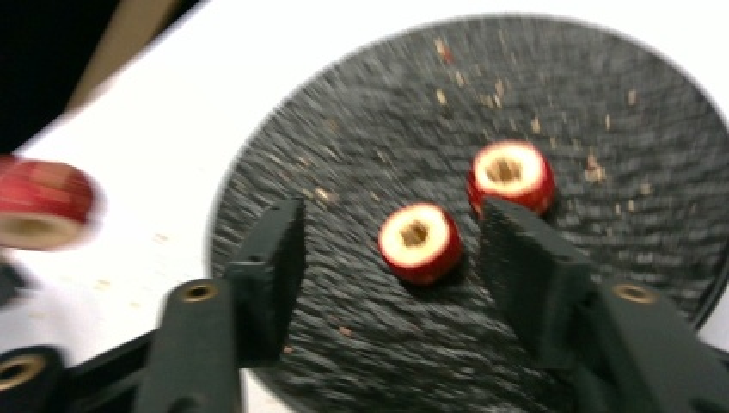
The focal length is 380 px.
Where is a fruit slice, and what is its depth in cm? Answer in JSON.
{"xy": [422, 248], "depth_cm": 13.0}
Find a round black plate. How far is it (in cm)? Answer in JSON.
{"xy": [363, 147], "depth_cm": 19.4}
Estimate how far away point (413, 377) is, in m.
0.116
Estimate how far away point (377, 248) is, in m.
0.157
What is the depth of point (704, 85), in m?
0.159
